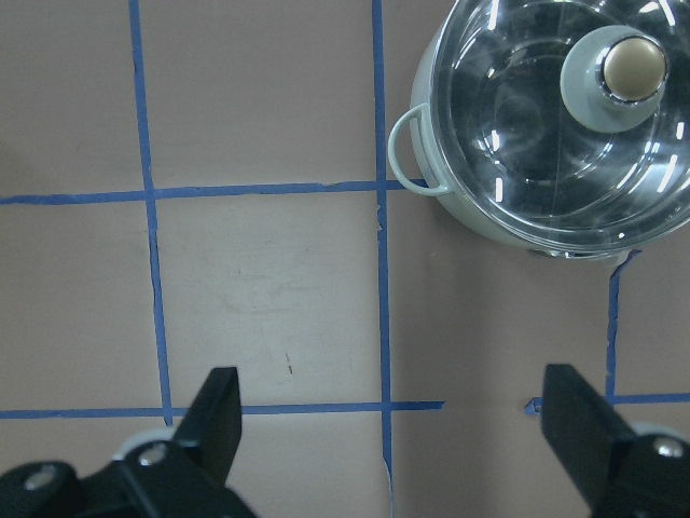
- How far does the camera sit from the pot at (426, 162)? A rough figure will do. Tell me briefly.
- Roughly 16 inches.
- the depth at point (374, 499)? A rough figure will do. Tell me briefly.
- Roughly 22 inches from the viewpoint.
- Report the point-to-point distance between the pot at (426, 162) and point (257, 438). A rough figure will do. Tell me briefly.
- Estimated: 14 inches.
- Estimate depth: point (432, 68). A rough figure will do. Tell me briefly.
- 15 inches from the camera.
- How far are point (102, 58) and point (157, 155) from each other? A rough figure will do. Answer in a sentence.
- They're about 4 inches apart.
- how far away is point (432, 68) from point (374, 499)
A rough figure will do. Tell me briefly.
- roughly 18 inches
